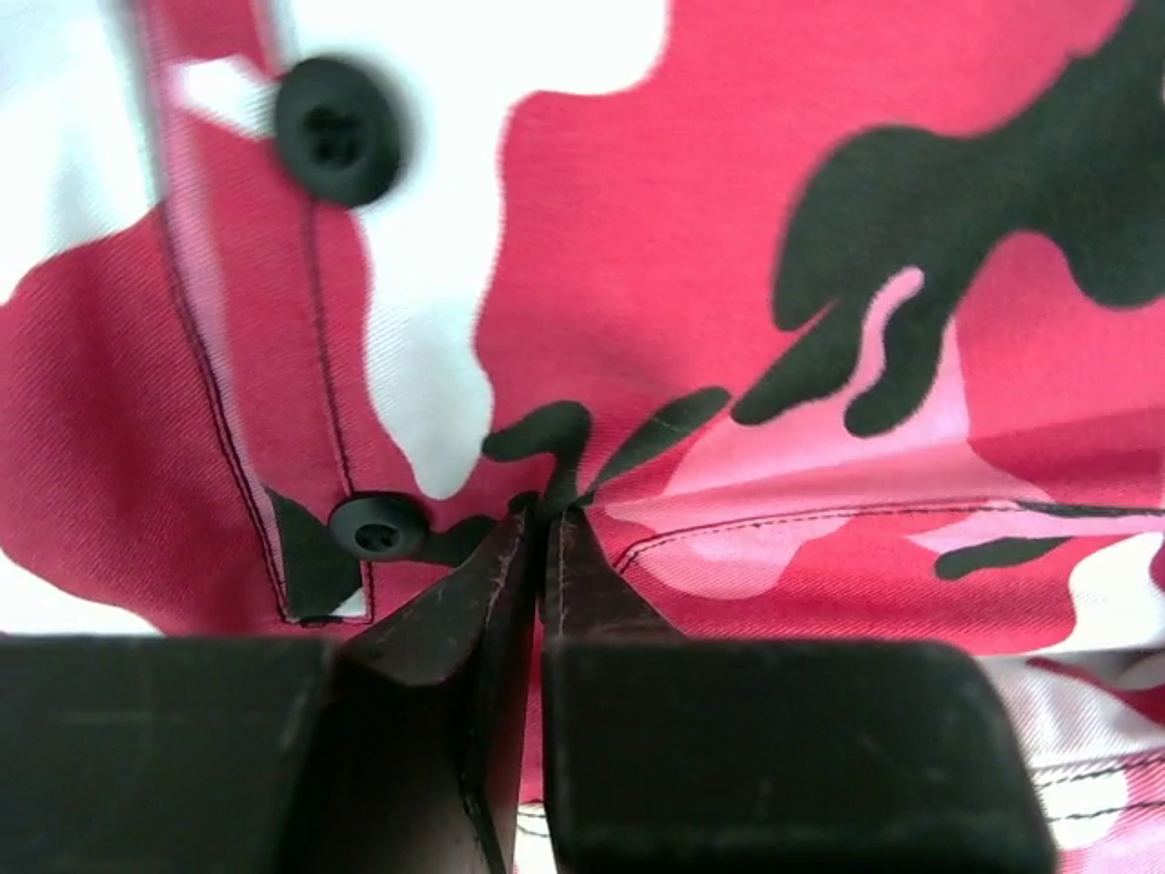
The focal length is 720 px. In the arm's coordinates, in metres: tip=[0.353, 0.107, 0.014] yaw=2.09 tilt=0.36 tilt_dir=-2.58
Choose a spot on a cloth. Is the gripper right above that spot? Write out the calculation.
Cloth: at (783, 283)
Spot straight below the gripper: (542, 524)
Error right in the image ~ 0.041 m
Error up in the image ~ 0.054 m
Image right, in the arm's axes = (cos(yaw), sin(yaw)) = (cos(2.09), sin(2.09)) = (-0.496, 0.868)
Image up, in the arm's axes = (-sin(yaw), cos(yaw)) = (-0.868, -0.496)
Move = error right * image right + error up * image up = 0.041 * (-0.496, 0.868) + 0.054 * (-0.868, -0.496) = (-0.067, 0.009) m
Target = tip + move = (0.353, 0.107) + (-0.067, 0.009) = (0.286, 0.116) m
Length of the move = sqrt((-0.067)**2 + 0.009**2) = 0.068 m
Lined up (within 0.02 m)? 0.068 >= 0.02, so no
